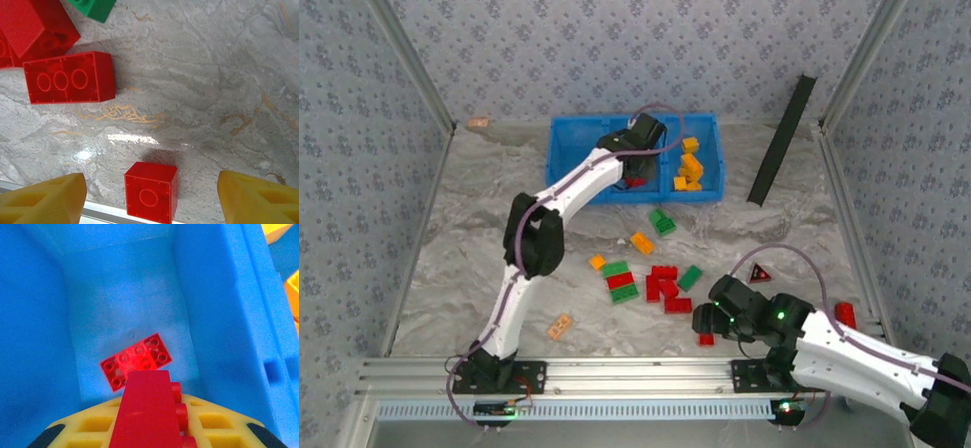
How much farther forward along the gripper's axis is the small red brick at (150,198) than the fingertips? Answer in inches.
0.5 in.
In the gripper's frame, where vertically is the small red brick at (150,198) compared with the gripper's line of pointing?
a: 1.2 in up
b: 1.2 in down
b
